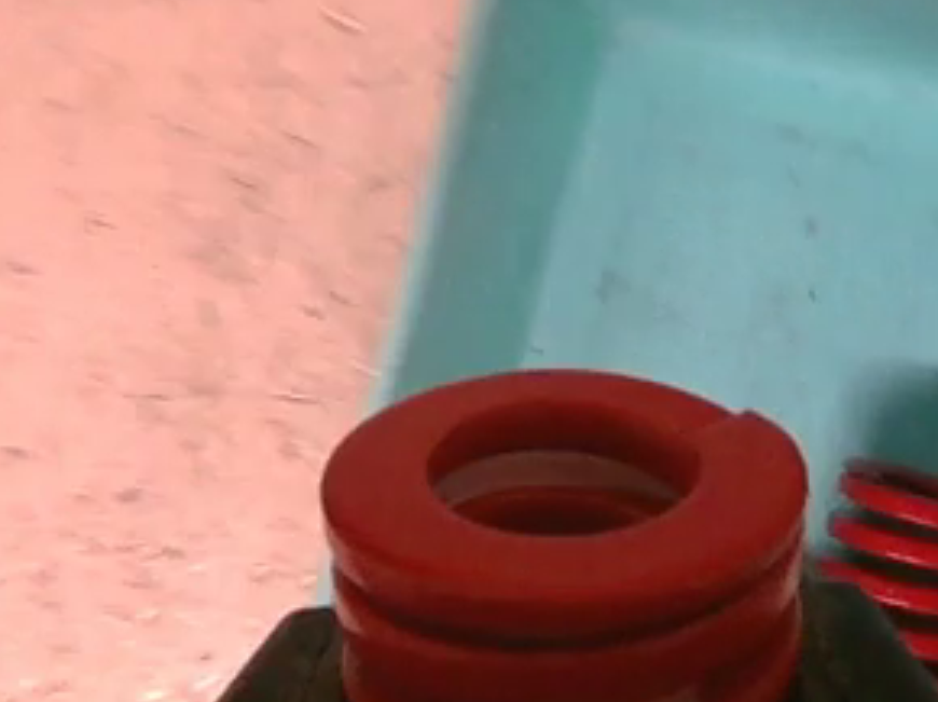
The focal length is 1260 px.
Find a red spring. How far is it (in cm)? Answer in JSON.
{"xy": [567, 548], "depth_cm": 7.6}
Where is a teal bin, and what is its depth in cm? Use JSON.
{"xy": [920, 208], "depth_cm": 23.3}
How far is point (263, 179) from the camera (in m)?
0.255
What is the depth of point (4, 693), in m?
0.255
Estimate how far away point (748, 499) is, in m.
0.080
